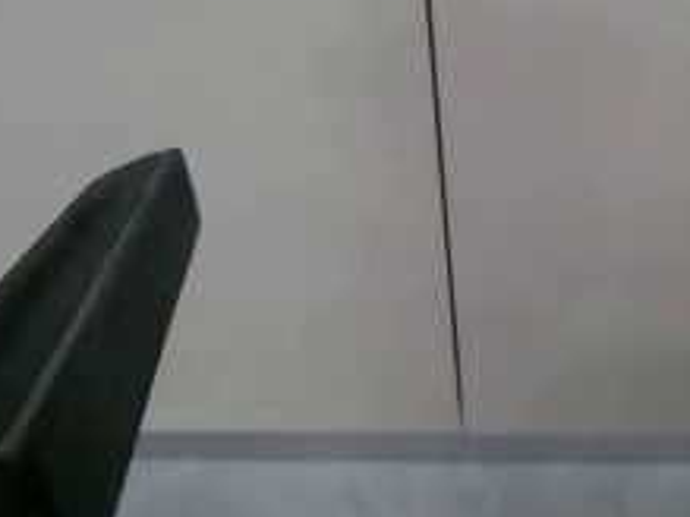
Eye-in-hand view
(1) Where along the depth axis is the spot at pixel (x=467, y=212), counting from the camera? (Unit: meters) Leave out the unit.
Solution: 0.570
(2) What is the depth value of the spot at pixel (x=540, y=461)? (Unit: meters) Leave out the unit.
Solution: 0.848
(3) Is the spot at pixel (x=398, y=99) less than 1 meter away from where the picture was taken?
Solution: yes
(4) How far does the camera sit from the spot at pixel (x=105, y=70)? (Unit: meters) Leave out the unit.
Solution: 0.526
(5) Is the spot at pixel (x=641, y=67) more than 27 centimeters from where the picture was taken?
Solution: yes
